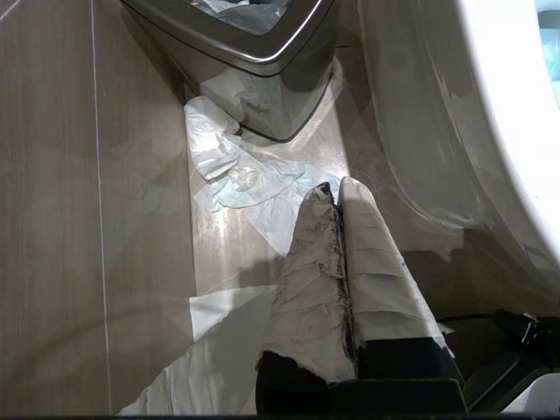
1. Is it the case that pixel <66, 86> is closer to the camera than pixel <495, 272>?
yes
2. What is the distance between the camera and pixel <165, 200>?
57.5 centimeters
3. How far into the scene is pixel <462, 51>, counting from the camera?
24.4 centimeters
